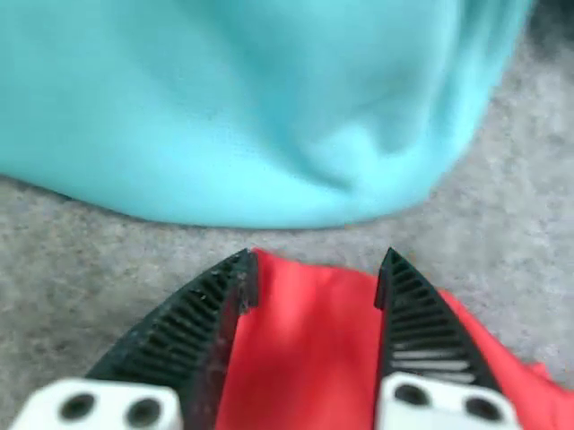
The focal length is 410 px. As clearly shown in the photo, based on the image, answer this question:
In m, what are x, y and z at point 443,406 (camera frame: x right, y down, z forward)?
(0.029, 0.035, 0.073)

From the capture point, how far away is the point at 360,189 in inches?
5.23

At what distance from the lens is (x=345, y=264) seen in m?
0.154

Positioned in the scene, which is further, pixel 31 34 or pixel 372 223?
pixel 372 223

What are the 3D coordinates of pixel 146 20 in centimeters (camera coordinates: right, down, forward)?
(-3.4, -4.7, 10.2)

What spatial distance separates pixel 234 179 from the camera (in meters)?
0.126

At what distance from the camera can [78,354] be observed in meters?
0.151

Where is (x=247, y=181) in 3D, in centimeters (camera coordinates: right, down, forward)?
(-1.1, -0.9, 12.7)

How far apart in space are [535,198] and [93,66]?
159 millimetres

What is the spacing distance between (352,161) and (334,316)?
0.187ft

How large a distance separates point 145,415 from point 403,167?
0.333ft

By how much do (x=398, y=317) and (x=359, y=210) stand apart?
0.150 feet

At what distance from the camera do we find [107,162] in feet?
0.403

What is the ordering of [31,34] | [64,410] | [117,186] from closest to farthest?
1. [64,410]
2. [31,34]
3. [117,186]

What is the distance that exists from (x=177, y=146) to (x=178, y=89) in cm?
1.7

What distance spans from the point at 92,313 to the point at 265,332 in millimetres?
63

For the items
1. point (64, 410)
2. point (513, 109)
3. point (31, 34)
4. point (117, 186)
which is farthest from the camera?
point (513, 109)

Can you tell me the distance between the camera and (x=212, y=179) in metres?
0.126

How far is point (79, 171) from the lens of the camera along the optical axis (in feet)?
0.408

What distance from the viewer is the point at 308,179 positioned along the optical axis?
0.427 ft

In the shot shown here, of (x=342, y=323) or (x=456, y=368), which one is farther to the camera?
(x=342, y=323)

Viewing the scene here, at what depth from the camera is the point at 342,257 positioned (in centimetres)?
15.3
